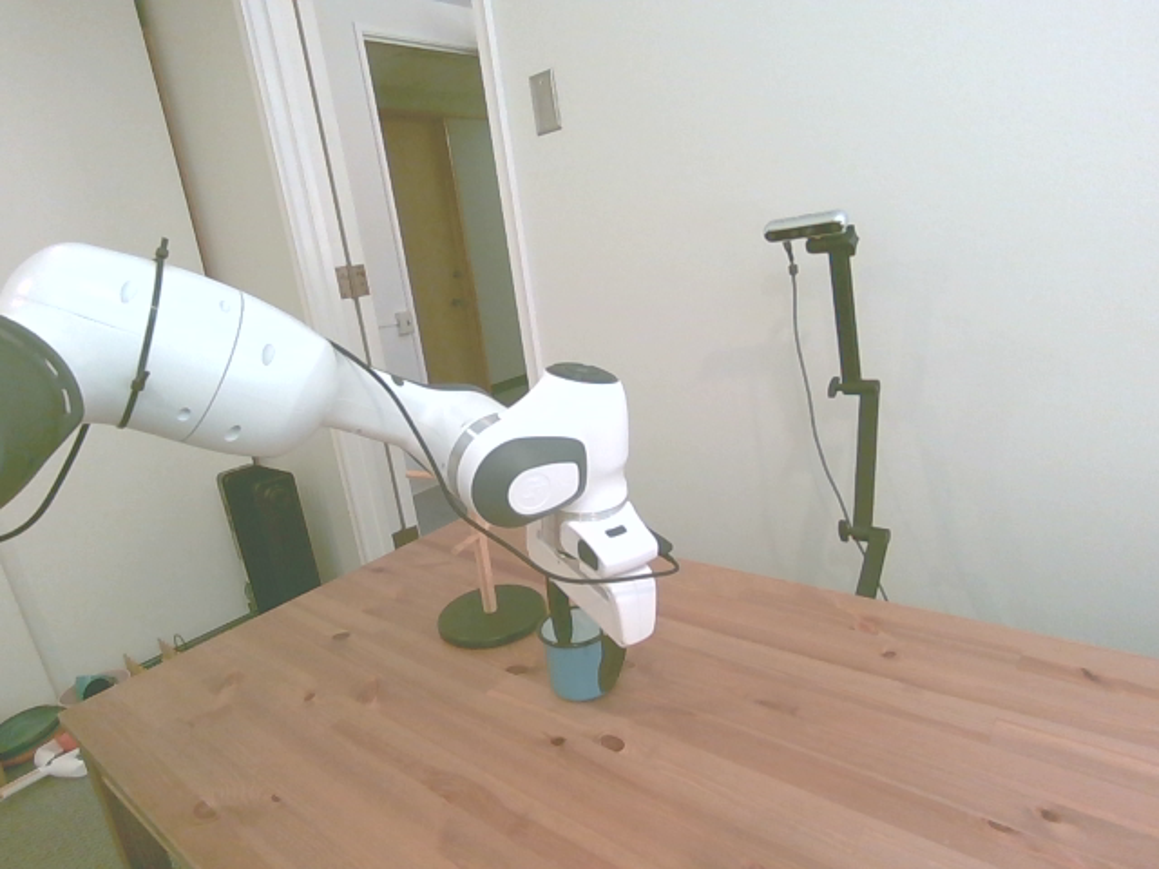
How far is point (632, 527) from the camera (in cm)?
68.4
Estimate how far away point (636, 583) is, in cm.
66.4
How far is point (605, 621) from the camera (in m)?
0.698
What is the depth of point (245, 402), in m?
0.449
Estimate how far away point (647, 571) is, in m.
0.674
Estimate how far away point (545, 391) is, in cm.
63.2
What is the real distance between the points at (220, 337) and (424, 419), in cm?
24.7
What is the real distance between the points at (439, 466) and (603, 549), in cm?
16.8
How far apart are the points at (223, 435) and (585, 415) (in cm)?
29.2
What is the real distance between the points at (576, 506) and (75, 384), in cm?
40.4
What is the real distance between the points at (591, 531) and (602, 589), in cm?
6.5
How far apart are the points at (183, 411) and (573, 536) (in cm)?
35.3
